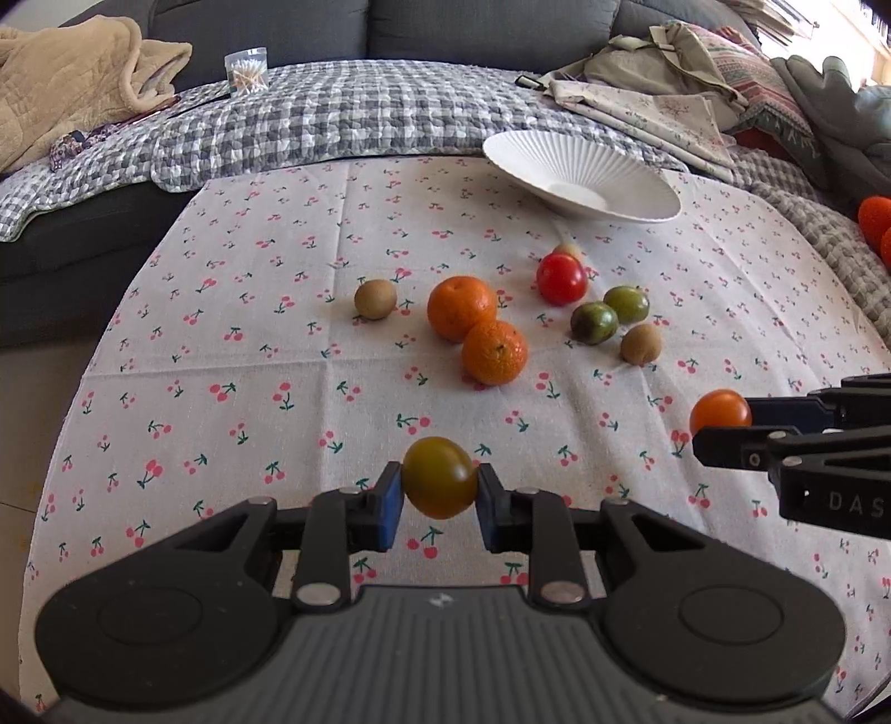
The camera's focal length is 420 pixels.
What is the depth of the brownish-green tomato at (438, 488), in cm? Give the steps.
Real size ≈ 3.0 cm
Endpoints: (438, 519), (440, 437)
Size in the image = √((440 − 438)² + (519 − 437)²) = 82 px
Distance from the camera = focal length × real size / size in the image = 420 × 3.0 / 82 = 15.4 cm
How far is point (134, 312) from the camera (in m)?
0.27
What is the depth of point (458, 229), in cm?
34.7
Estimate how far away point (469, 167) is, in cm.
43.0
